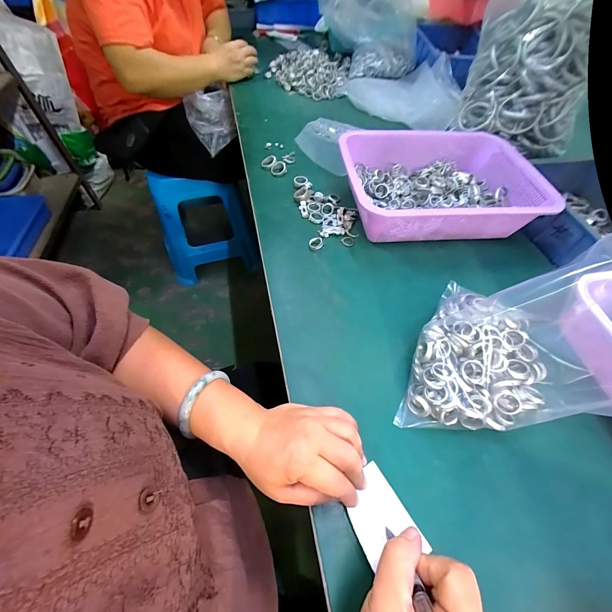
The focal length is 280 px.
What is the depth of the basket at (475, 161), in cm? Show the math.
Opposite edges: (351, 192), (559, 192)
True size ~ 34.3 cm
Size in the image = 559 - 351 = 208 px
Depth = focal length * true size / size in the image = 280 * 34.3 / 208 = 46.2 cm
